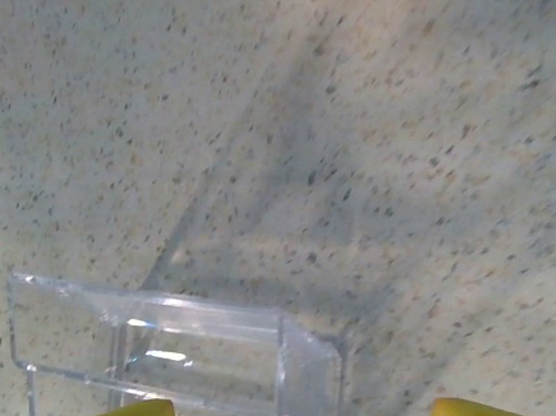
Operator: From the camera's point of view, is the spot at pixel (41, 1) more than 500 mm away?
(A) Yes (B) No
Robot: B
Operator: For my depth test, please say which of the spot at pixel (243, 17) and the spot at pixel (431, 254) is the farther object.
(A) the spot at pixel (243, 17) (B) the spot at pixel (431, 254)
Robot: A
Operator: Find the real distance, not the image one, between the spot at pixel (41, 1) and the spot at pixel (431, 254).
(A) 416 mm (B) 745 mm (C) 232 mm (D) 1335 mm
Robot: C
Operator: what is distance of the spot at pixel (492, 163) to the camera
(A) 259 mm (B) 178 mm (C) 377 mm
Robot: B
Operator: Range to the spot at pixel (111, 401)?
(A) 227 mm (B) 55 mm (C) 112 mm
Robot: A
Operator: Let me check the distance from the spot at pixel (446, 98) to the spot at pixel (243, 17).
(A) 67 mm (B) 191 mm (C) 135 mm (D) 95 mm
Robot: D
Operator: Any idea how far the spot at pixel (492, 163) is from the spot at pixel (174, 257)?
(A) 232 mm (B) 398 mm (C) 682 mm (D) 136 mm
Robot: D
Operator: how far away is the spot at pixel (174, 257) from the camera in this shot
(A) 2085 mm (B) 468 mm (C) 222 mm (D) 988 mm
Robot: C
